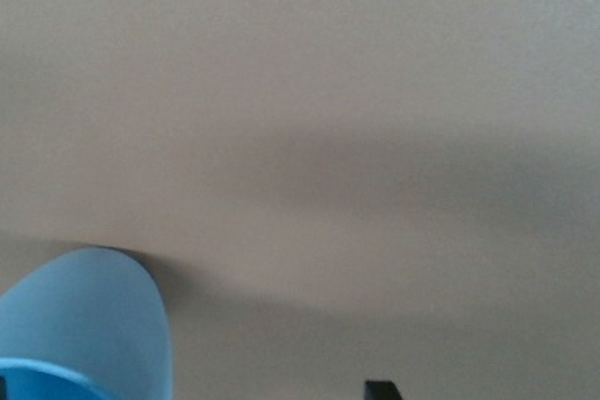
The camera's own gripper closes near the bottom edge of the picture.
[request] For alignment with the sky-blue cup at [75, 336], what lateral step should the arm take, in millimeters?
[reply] 31 mm left
